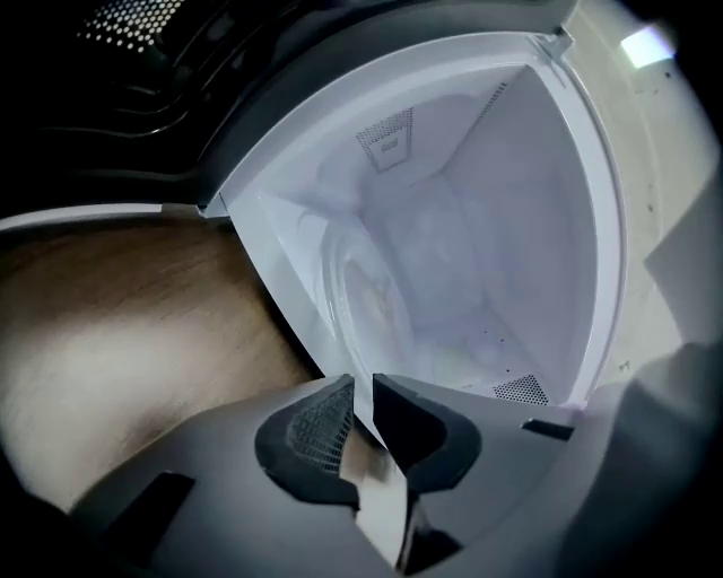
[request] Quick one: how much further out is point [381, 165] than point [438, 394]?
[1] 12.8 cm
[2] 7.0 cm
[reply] 1
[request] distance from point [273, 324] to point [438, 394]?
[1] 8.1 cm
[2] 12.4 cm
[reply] 2
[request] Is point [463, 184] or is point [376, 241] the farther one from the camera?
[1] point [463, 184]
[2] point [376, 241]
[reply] 2
